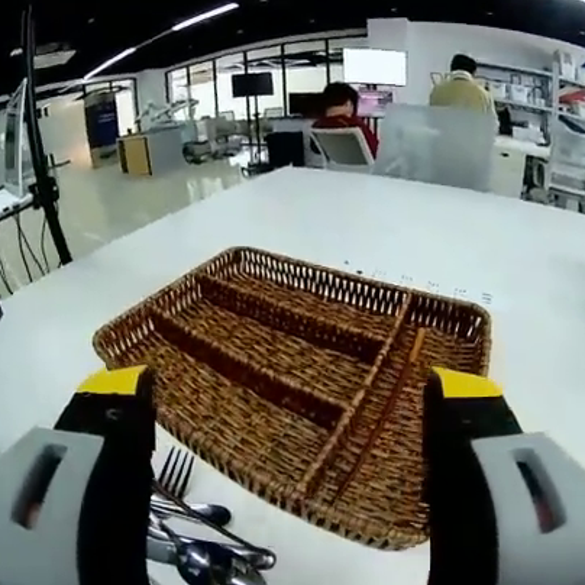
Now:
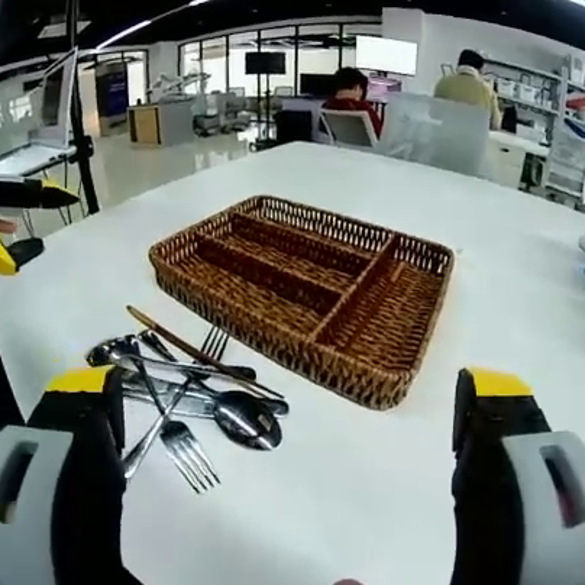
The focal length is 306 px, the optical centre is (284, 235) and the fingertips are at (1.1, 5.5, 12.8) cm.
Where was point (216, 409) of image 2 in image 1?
[181, 555]
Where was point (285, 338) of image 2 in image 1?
[265, 487]
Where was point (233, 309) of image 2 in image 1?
[192, 442]
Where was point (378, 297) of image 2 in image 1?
[395, 387]
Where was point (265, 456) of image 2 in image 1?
out of view
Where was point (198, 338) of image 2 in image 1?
[157, 459]
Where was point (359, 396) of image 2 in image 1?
[370, 543]
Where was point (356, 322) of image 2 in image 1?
[366, 431]
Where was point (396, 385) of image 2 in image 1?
[419, 542]
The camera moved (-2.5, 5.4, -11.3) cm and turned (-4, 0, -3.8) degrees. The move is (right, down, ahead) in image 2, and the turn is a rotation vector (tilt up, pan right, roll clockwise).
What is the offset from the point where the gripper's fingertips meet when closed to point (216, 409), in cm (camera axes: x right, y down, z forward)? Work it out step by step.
Same point in image 1: (181, 555)
Lens distortion: too large to triangulate
Estimated depth: about 23.6 cm
Right of the camera: about -6.1 cm
Down from the camera: about 15.4 cm
Offset = (right, down, depth) - fingertips = (-6.1, 15.4, 23.6) - (1.1, 5.5, 12.8) = (-7.2, 9.9, 10.8) cm
Would closing now pinch that exact spot? no
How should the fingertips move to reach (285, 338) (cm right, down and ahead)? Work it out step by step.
Same point in image 1: (265, 487)
Lens distortion: too large to triangulate
Estimated depth: about 27.2 cm
Right of the camera: about 0.1 cm
Down from the camera: about 9.5 cm
Offset = (right, down, depth) - fingertips = (0.1, 9.5, 27.2) - (1.1, 5.5, 12.8) = (-1.0, 4.0, 14.4) cm
Would closing now pinch that exact spot? no
